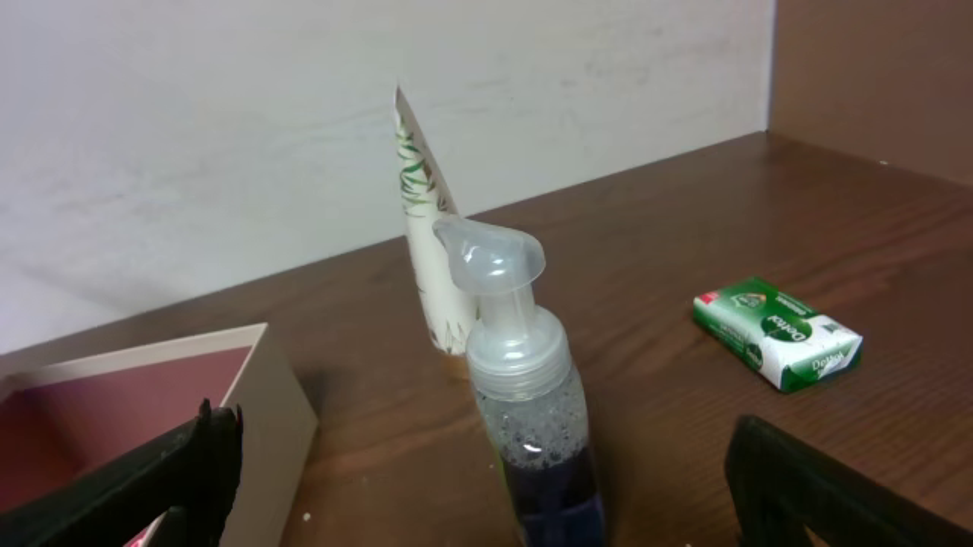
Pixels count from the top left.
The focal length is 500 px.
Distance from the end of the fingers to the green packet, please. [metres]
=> 0.275
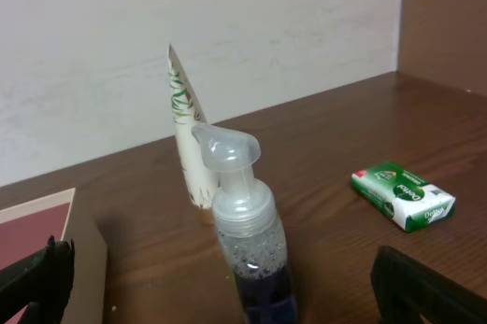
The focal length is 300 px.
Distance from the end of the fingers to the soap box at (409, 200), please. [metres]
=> 0.278
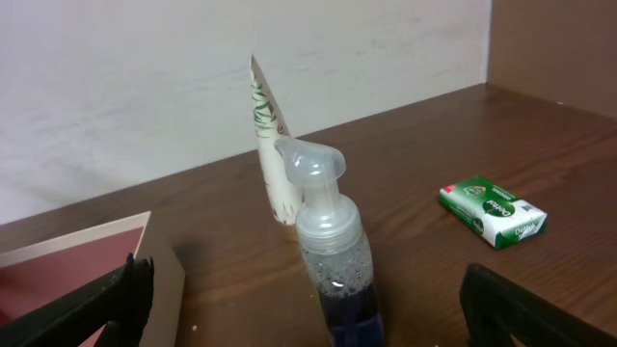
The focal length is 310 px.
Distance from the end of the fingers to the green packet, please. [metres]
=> 0.277
